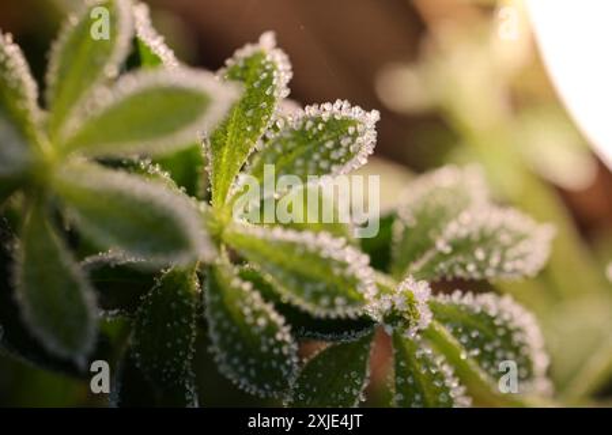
Depth to the frosted leaf located at 148,113, please. (in cm) No need to be exact.
roughly 9 centimetres

